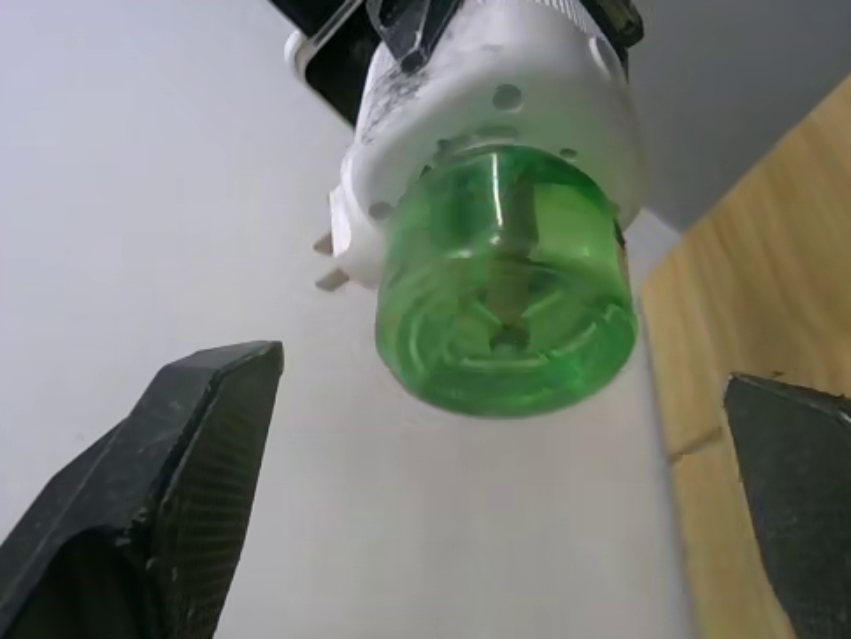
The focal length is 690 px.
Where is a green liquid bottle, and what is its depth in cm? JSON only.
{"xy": [506, 316], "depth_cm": 11.5}
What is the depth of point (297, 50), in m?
0.208
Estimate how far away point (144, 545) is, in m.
0.061
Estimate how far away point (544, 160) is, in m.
0.119
